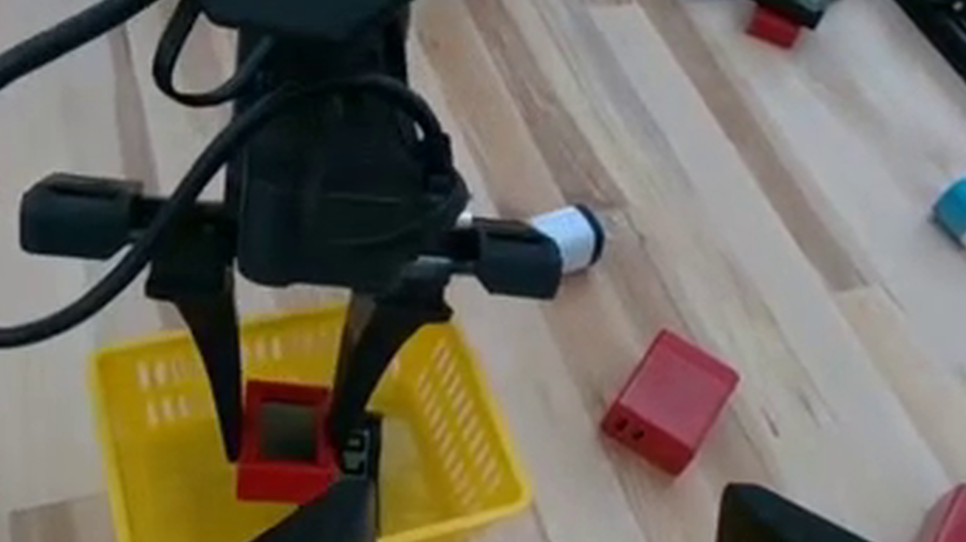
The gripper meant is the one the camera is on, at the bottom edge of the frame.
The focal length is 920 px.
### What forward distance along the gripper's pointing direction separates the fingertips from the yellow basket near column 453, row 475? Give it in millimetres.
271 mm

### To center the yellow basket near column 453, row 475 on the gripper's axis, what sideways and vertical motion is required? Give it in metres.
left 0.017 m, then down 0.135 m

